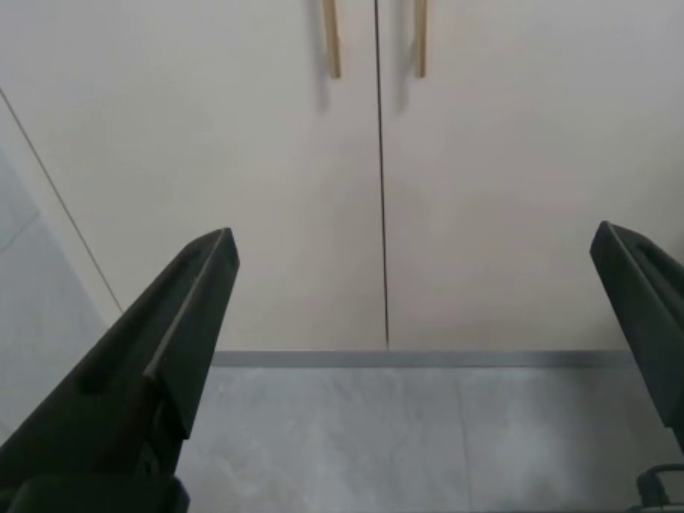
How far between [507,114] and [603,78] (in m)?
0.094

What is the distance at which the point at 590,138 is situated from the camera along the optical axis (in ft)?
1.593

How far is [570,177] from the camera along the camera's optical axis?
1.695 feet

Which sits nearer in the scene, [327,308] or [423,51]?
[423,51]

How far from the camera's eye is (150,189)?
0.573 meters

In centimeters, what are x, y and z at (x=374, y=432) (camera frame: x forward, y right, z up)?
(74.5, 4.9, -27.6)

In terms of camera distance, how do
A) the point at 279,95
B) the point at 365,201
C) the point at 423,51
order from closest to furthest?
the point at 423,51 < the point at 279,95 < the point at 365,201

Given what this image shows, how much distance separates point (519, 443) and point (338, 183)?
0.482 metres

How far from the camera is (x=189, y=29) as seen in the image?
455 millimetres

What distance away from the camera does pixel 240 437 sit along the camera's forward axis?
758 mm

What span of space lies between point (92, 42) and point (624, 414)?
0.854 meters

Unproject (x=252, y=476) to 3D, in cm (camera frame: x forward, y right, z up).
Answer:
(70.9, -13.2, -32.4)

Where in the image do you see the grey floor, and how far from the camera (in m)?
(398, 437), 0.735 m

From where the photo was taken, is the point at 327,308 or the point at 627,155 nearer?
the point at 627,155

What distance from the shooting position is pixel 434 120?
491 mm

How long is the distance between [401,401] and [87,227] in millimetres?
520

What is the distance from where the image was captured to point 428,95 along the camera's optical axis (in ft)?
1.558

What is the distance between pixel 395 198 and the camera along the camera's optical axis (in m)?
0.556
